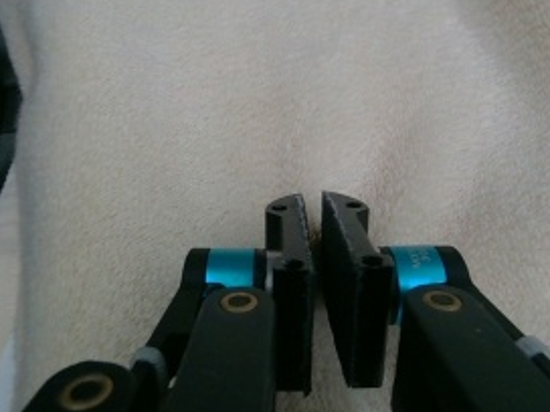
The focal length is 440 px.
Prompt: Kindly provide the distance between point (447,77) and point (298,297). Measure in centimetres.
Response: 11.1

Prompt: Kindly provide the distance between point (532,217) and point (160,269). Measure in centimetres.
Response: 11.1

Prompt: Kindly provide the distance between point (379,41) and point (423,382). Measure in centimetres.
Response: 13.1

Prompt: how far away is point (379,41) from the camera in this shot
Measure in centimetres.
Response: 16.2

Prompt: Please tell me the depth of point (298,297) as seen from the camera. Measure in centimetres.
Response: 7.8

